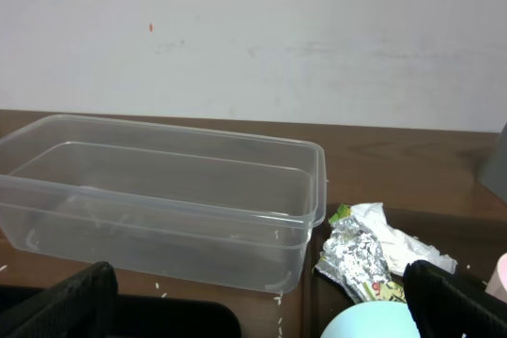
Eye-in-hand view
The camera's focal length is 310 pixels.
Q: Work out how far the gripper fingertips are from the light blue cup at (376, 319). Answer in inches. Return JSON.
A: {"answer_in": 6.6}
